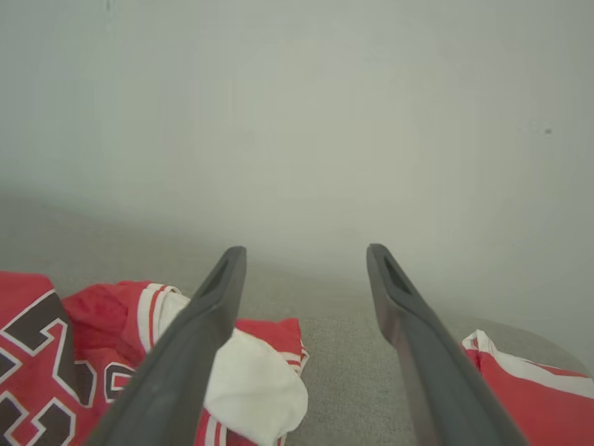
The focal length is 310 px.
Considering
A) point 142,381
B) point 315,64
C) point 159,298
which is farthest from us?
point 315,64

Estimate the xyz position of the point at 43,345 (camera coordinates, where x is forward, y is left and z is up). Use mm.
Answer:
(200, 168, -81)

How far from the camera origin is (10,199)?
61.7 centimetres

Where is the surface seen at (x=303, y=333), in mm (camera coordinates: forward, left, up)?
(295, -7, -110)

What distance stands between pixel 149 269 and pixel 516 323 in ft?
1.85

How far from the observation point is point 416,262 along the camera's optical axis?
18.56 inches

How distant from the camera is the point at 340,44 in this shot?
378 millimetres

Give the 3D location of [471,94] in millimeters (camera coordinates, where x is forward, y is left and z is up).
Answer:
(364, -213, 157)

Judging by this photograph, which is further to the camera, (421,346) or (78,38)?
(78,38)

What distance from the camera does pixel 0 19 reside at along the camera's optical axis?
0.47m

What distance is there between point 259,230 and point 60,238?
0.26m

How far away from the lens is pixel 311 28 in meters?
0.38

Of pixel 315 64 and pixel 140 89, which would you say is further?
pixel 140 89

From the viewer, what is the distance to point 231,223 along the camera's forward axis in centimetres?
52.1

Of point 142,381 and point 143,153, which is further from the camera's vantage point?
point 143,153

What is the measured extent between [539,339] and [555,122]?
273 mm

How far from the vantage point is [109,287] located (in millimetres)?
239

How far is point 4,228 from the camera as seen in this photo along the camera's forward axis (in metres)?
0.40

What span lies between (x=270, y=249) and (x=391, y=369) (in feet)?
1.00

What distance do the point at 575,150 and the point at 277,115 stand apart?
15.24 inches

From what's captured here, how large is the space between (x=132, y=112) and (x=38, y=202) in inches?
11.93

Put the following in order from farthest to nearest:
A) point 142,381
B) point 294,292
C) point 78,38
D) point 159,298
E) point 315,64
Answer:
point 78,38
point 315,64
point 294,292
point 159,298
point 142,381

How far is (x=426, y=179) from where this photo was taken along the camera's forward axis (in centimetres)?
41.6
